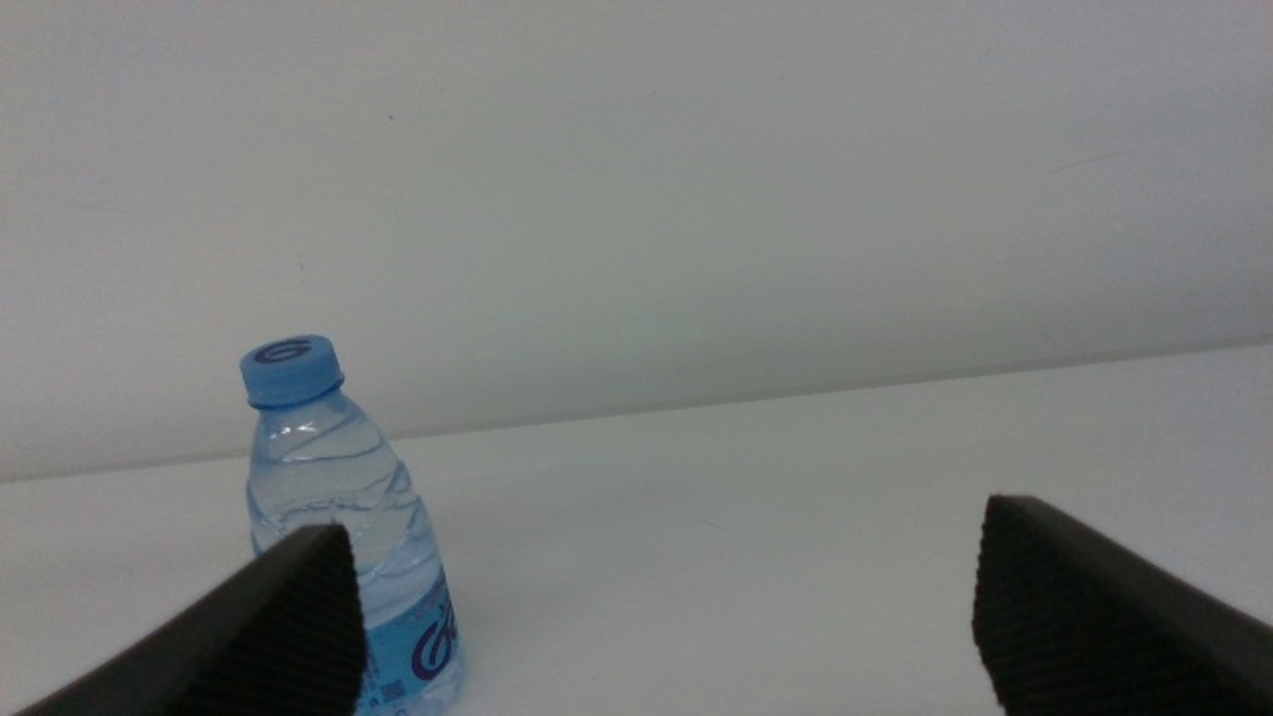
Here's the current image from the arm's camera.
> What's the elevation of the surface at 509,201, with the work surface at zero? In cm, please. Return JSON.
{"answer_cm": 14.3}
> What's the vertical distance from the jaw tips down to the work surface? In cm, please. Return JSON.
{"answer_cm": 19.6}
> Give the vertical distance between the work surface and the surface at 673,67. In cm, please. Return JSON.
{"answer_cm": 21.9}
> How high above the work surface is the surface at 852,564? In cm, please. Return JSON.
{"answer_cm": 0.0}
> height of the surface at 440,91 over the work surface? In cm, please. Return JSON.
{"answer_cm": 21.9}
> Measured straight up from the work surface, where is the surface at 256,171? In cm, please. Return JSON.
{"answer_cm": 18.1}
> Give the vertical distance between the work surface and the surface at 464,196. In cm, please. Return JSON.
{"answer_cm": 15.0}
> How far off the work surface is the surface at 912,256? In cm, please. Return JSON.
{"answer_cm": 7.2}
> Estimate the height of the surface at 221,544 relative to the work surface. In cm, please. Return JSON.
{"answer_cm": 0.0}
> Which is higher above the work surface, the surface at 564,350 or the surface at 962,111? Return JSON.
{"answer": "surface at 962,111"}
